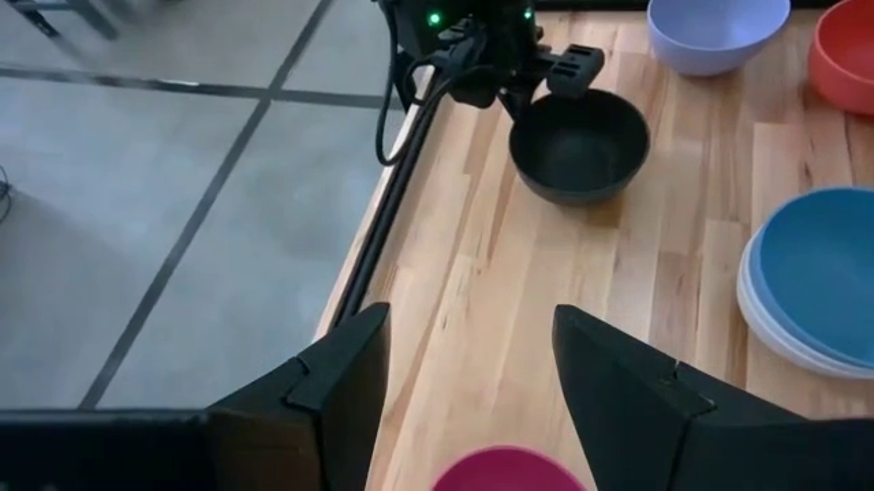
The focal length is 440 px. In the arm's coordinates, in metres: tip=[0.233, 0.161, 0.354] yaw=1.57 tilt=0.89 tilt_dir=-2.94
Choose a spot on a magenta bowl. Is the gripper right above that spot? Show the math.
Magenta bowl: pixel (501, 468)
Spot straight below the gripper: (546, 452)
Gap right in the picture ≈ -0.036 m
Gap up in the picture ≈ -0.016 m
Picture right, in the arm's axes = (cos(yaw), sin(yaw)) = (cos(1.57), sin(1.57)) = (0.001, 1.000)
Picture up, in the arm's axes = (-sin(yaw), cos(yaw)) = (-1.000, 0.001)
Move = gap right · picture right + gap up · picture up = -0.036 · (0.001, 1.000) + (-0.016) · (-1.000, 0.001) = (0.016, -0.036) m
Target = tip + move = (0.233, 0.161) + (0.016, -0.036) = (0.249, 0.125) m
Length of the move = √(0.016² + (-0.036)²) = 0.039 m
Lined up (within 0.02 m)? 0.039 ≥ 0.02, so no
